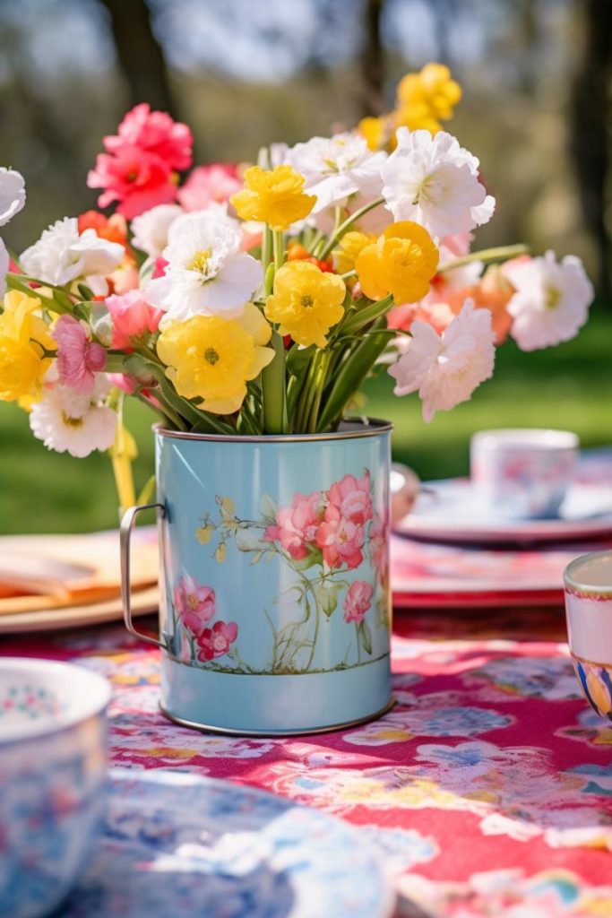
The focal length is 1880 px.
Query: Estimate the physical length of the base of tin can @ 277,732 from the picture.
Options: 4.8 in | 2.5 in
Result: 4.8 in
Query: need width of the colorful patterned cup @ 523,471
Options: 3.1 in | 6.1 in
Result: 3.1 in
Query: Could you tell me whether the light blue tin can @ 273,580 would fit into a gap 13 in wide?
Options: No | Yes
Result: Yes
Query: Compare the depth of the colorful patterned cup @ 523,471 and the pink carnation @ 153,136. Which is farther?
Options: the pink carnation | the colorful patterned cup
Result: the colorful patterned cup
